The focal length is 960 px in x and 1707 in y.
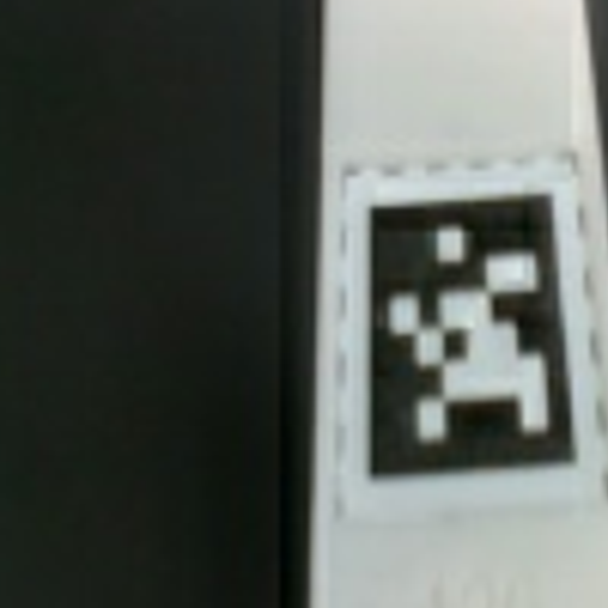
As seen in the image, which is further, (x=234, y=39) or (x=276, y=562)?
(x=234, y=39)

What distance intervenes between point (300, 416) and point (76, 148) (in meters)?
0.056

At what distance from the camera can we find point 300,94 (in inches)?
8.23

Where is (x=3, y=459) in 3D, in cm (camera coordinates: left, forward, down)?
(5.7, 19.5, 1.7)

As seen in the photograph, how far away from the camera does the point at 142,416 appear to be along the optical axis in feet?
0.643

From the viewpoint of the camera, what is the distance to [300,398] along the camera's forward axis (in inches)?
7.73

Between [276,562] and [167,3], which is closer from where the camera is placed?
[276,562]

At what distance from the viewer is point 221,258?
0.202 metres

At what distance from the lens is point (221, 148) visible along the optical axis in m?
0.207

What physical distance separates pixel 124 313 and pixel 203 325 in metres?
0.016

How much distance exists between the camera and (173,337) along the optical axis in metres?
0.199

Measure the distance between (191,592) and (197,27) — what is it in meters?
0.069

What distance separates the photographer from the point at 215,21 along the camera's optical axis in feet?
0.699

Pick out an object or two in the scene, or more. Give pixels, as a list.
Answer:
- tagged white leg (465, 367)

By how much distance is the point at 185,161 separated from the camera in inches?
8.13

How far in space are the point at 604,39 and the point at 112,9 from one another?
10.8 cm

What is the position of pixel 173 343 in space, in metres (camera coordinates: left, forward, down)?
(0.026, 0.199, 0.005)
